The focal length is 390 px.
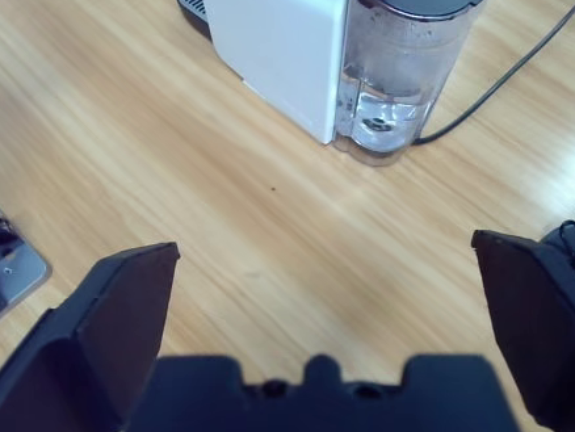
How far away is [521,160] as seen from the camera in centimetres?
40.6

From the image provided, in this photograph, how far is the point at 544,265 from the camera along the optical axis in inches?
3.20

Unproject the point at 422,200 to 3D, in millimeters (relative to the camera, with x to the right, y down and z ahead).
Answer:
(135, -16, 387)

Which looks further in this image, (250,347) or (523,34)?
(523,34)

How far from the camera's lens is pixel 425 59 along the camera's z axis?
290 millimetres

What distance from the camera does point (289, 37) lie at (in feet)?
1.14

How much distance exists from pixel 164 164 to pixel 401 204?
24.0cm

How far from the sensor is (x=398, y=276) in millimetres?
351

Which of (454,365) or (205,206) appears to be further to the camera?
(205,206)

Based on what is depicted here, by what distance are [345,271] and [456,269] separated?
0.343 feet

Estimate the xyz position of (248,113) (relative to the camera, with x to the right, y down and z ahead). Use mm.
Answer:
(-41, -109, 442)

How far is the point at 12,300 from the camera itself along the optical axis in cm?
34.2

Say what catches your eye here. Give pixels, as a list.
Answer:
- dark cable [511, 72]

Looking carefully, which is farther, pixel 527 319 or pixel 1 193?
pixel 1 193

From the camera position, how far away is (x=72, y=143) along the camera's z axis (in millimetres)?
427

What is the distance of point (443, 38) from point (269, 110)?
0.691 feet

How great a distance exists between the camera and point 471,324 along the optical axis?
0.33 meters

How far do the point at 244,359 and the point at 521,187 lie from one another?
1.065ft
